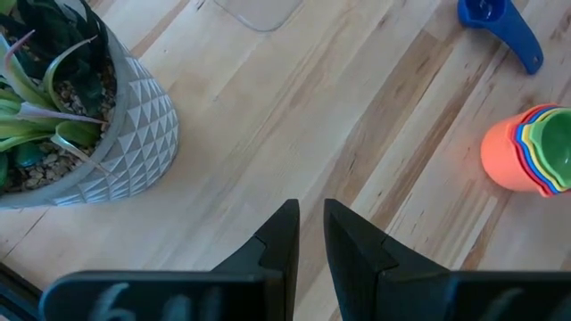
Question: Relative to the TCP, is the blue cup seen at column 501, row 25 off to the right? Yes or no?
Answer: yes

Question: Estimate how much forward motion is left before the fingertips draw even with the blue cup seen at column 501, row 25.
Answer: That'd be 10.1 in.

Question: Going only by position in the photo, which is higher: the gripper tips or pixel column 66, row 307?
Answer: The gripper tips are higher in the photo.

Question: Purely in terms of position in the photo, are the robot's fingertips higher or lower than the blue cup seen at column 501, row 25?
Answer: In the photo, the robot's fingertips appear lower than the blue cup seen at column 501, row 25.

